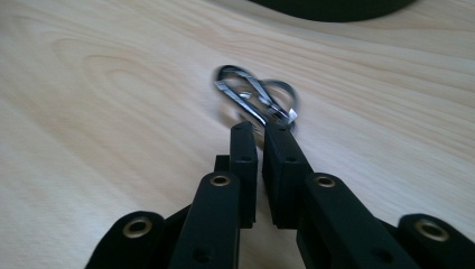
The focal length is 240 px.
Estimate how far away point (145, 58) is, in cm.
14.4
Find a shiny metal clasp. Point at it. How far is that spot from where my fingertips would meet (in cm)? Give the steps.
Where the fingertips would meet: at (256, 148), depth ≈ 11.2 cm
Shiny metal clasp: at (248, 91), depth ≈ 12.8 cm
Ahead = object depth - fingertip depth = 12.8 - 11.2 = 1.6 cm
Right of the fingertips ≈ -0.3 cm
Down from the fingertips ≈ -2.9 cm
Total distance = √(ahead² + right² + down²) = √(1.6² + (-0.3)² + (-2.9)²) = 3.3 cm
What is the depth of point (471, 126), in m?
0.112
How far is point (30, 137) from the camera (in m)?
0.126
